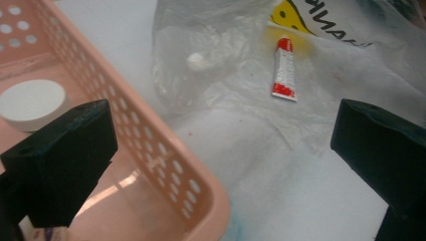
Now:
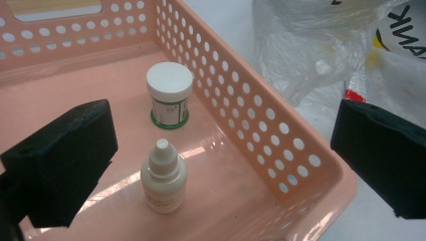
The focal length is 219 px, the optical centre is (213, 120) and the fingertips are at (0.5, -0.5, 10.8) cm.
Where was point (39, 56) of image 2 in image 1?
out of view
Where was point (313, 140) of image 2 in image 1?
[187, 162]
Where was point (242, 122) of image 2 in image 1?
[135, 142]
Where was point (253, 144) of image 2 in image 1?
[150, 164]
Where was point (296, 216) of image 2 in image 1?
out of view
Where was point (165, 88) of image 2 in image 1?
[22, 115]
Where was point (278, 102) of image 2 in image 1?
[150, 120]
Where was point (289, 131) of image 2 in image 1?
[167, 152]
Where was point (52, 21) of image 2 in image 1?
out of view
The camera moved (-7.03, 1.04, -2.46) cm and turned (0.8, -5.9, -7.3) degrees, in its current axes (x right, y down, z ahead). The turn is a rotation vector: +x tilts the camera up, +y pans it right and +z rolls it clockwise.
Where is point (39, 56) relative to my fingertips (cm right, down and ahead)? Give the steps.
Match in image 1: out of view, so can't triangulate
Depth by eye ≈ 23.7 cm
Right of the camera ≈ -19.0 cm
Down from the camera ≈ -7.0 cm
From the fingertips = (right, down, depth) - fingertips = (-19.0, -7.0, 23.7) - (0.5, -0.5, 10.8) = (-19.5, -6.5, 12.9) cm
Would closing now pinch that exact spot? no
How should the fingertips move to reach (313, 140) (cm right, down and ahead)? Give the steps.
Match in image 1: (187, 162)
Lens distortion: small
Without the rotation = (187, 162) rotated by (-0.8, 5.9, 7.3) degrees = (204, 163)
Shift in x = 204 - 313 = -109 px
Pixels from centre = 204 - 213 = -9 px
Depth = (focal length × move right - pixels from centre × move ahead) / shift = (219 × (-7.03) - (-9) × (-2.46)) / (-109) = (-1539.57 - 22.14) / (-109) = -1561.71 / (-109) = 14.3 cm
Right of the camera = (x - centre x) × depth / focal length = (313 - 213) × 14.3 / 219 = 6.5 cm
Down from the camera = (y - centre y) × depth / focal length = (140 - 120) × 14.3 / 219 = 1.3 cm
From the fingertips = (right, down, depth) - fingertips = (6.5, 1.3, 14.3) - (0.5, -0.5, 10.8) = (6.0, 1.8, 3.5) cm
Would closing now pinch that exact spot? no
